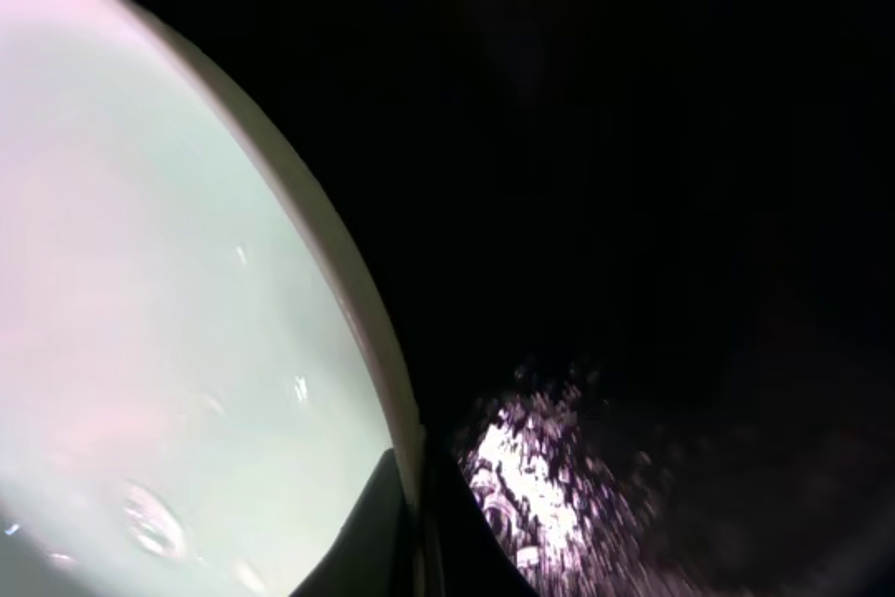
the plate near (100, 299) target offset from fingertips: Left by 7.8 centimeters, up by 1.5 centimeters, forward by 4.9 centimeters.
